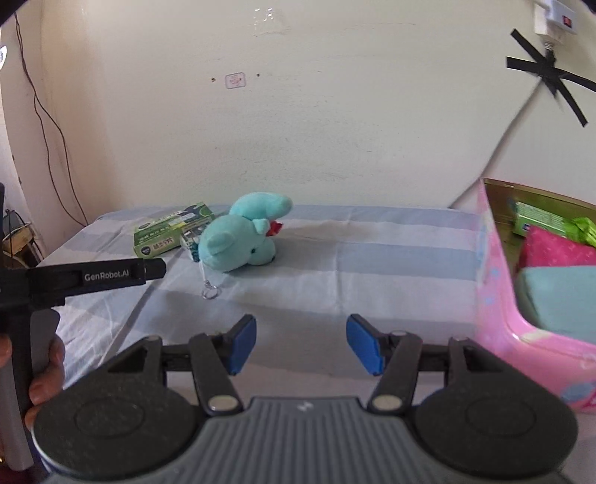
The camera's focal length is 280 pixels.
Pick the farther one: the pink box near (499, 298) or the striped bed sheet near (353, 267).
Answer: the striped bed sheet
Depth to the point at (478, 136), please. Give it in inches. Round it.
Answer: around 13 inches
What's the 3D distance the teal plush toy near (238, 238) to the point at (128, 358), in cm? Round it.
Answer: around 19 centimeters
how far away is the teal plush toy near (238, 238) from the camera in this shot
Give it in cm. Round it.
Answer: around 26 centimeters
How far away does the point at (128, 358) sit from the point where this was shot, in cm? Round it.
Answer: around 7 centimeters
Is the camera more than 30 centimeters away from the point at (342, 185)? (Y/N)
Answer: Y
